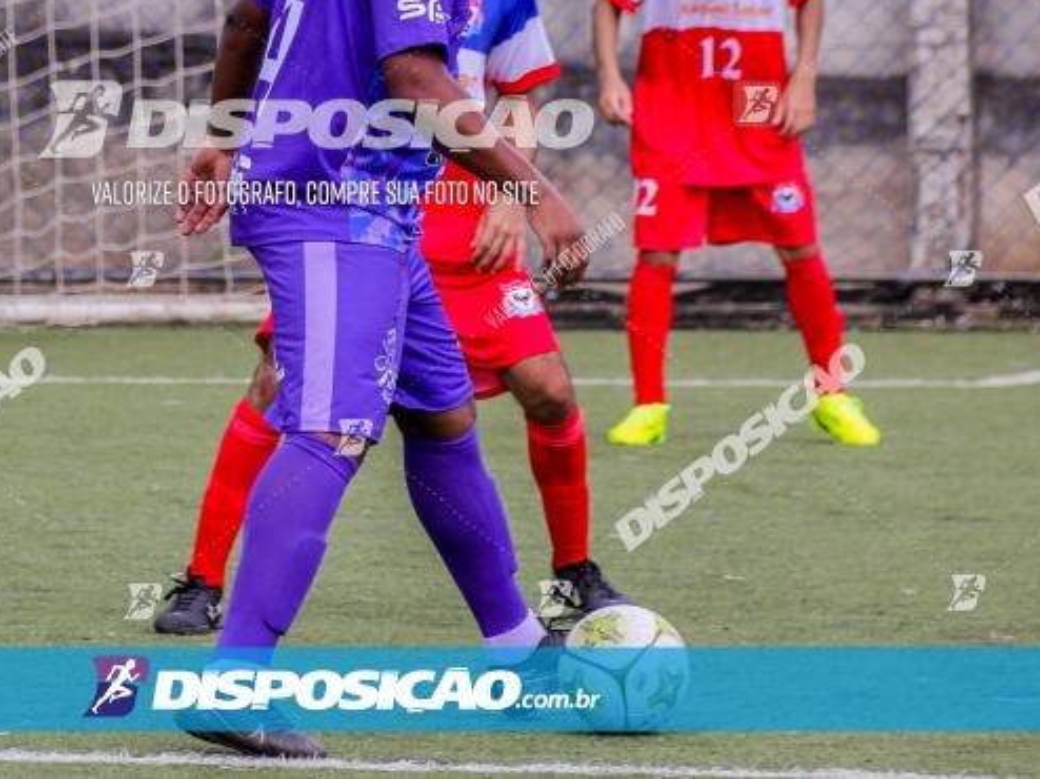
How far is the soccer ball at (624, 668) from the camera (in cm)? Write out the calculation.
Endpoints: (558, 667), (689, 667)
Real size ≈ 22.8 cm
Size in the image = 689 - 558 = 131 px
Focal length ≈ 5480 px
Distance = focal length · real size / size in the image = 5480 · 22.8 / 131 = 953.8 cm
